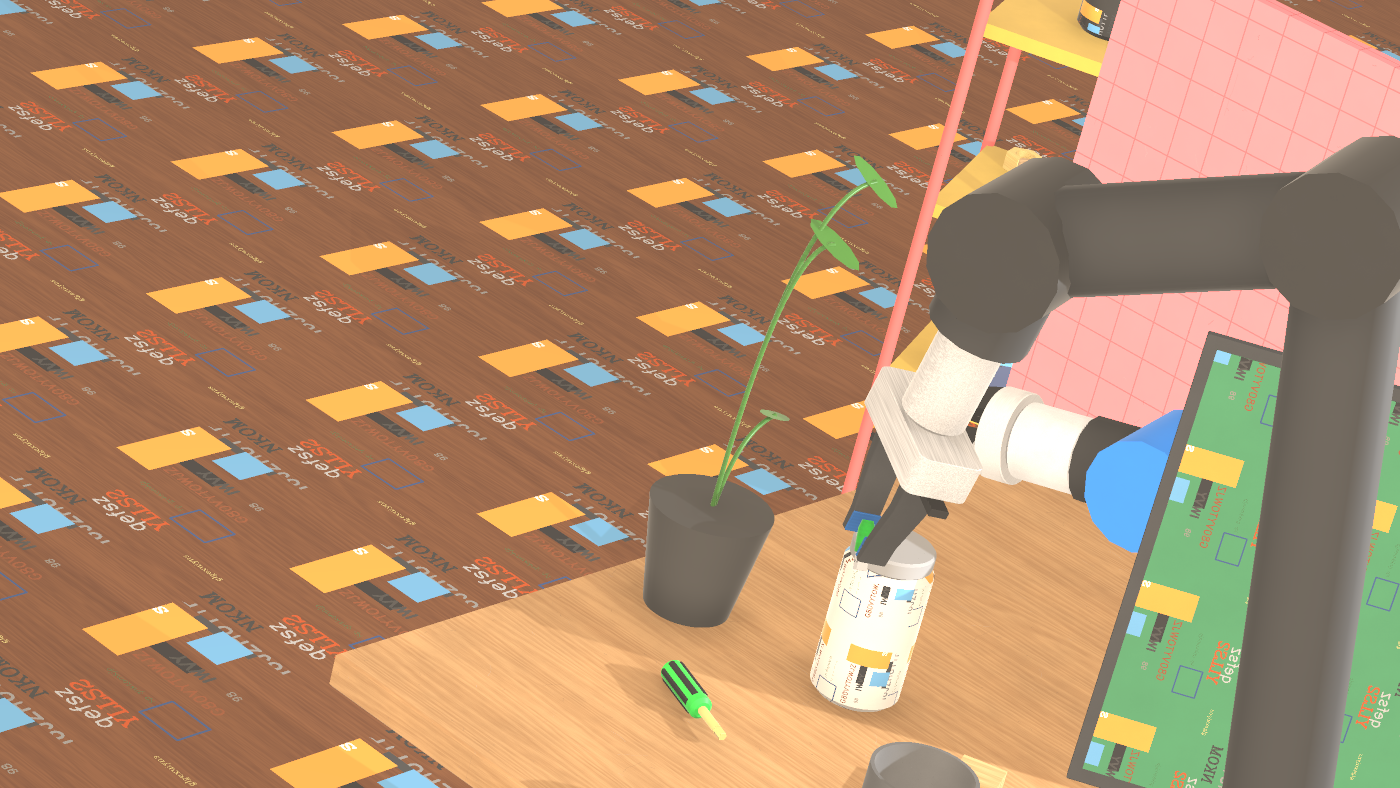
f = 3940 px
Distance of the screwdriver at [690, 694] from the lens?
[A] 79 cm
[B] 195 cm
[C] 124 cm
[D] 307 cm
D
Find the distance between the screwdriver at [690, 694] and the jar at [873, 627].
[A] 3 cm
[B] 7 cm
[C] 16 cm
C
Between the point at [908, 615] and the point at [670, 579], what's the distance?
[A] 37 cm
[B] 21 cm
B
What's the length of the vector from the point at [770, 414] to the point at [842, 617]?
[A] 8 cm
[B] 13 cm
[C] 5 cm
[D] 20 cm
D
